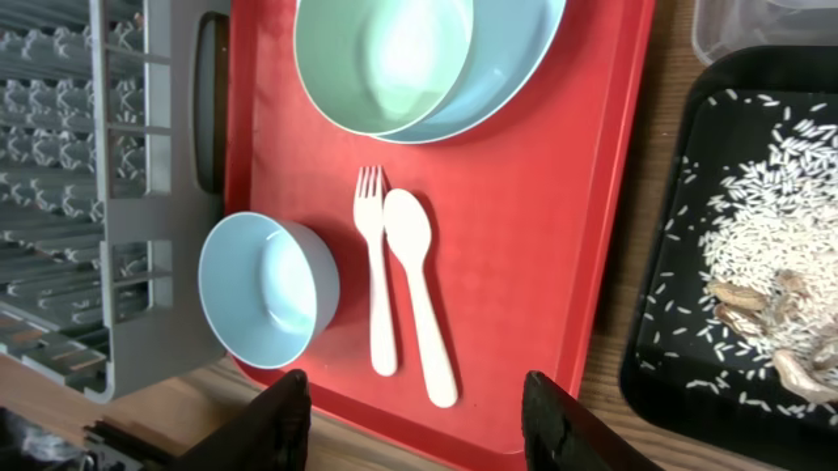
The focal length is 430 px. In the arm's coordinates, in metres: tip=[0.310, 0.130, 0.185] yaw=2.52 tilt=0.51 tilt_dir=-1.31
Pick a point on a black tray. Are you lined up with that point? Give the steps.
Black tray: pixel (790, 72)
Spot straight below the gripper: (536, 259)
Gap right in the image ~ 0.114 m
Gap up in the image ~ 0.100 m
Image right, in the arm's axes = (cos(yaw), sin(yaw)) = (cos(2.52), sin(2.52)) = (-0.813, 0.582)
Image up, in the arm's axes = (-sin(yaw), cos(yaw)) = (-0.582, -0.813)
Move = gap right * image right + gap up * image up = 0.114 * (-0.813, 0.582) + 0.100 * (-0.582, -0.813) = (-0.151, -0.015) m
Target = tip + move = (0.310, 0.130) + (-0.151, -0.015) = (0.159, 0.115) m
Distance to move = sqrt((-0.151)**2 + (-0.015)**2) = 0.152 m
Lined up (within 0.02 m)? 0.152 >= 0.02, so no
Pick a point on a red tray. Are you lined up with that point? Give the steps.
Red tray: pixel (513, 183)
Spot straight below the gripper: (536, 259)
Gap right in the image ~ -0.016 m
Gap up in the image ~ 0.048 m
Image right, in the arm's axes = (cos(yaw), sin(yaw)) = (cos(2.52), sin(2.52)) = (-0.813, 0.582)
Image up, in the arm's axes = (-sin(yaw), cos(yaw)) = (-0.582, -0.813)
Move = gap right * image right + gap up * image up = -0.016 * (-0.813, 0.582) + 0.048 * (-0.582, -0.813) = (-0.015, -0.048) m
Target = tip + move = (0.310, 0.130) + (-0.015, -0.048) = (0.295, 0.082) m
Distance to move = sqrt((-0.015)**2 + (-0.048)**2) = 0.050 m
Lined up (within 0.02 m)? 0.050 >= 0.02, so no
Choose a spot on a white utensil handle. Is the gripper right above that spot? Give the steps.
White utensil handle: pixel (440, 383)
Spot straight below the gripper: (536, 259)
Gap right in the image ~ -0.063 m
Gap up in the image ~ -0.093 m
Image right, in the arm's axes = (cos(yaw), sin(yaw)) = (cos(2.52), sin(2.52)) = (-0.813, 0.582)
Image up, in the arm's axes = (-sin(yaw), cos(yaw)) = (-0.582, -0.813)
Move = gap right * image right + gap up * image up = -0.063 * (-0.813, 0.582) + (-0.093) * (-0.582, -0.813) = (0.105, 0.039) m
Target = tip + move = (0.310, 0.130) + (0.105, 0.039) = (0.415, 0.169) m
Distance to move = sqrt(0.105**2 + 0.039**2) = 0.112 m
Lined up (within 0.02 m)? 0.112 >= 0.02, so no
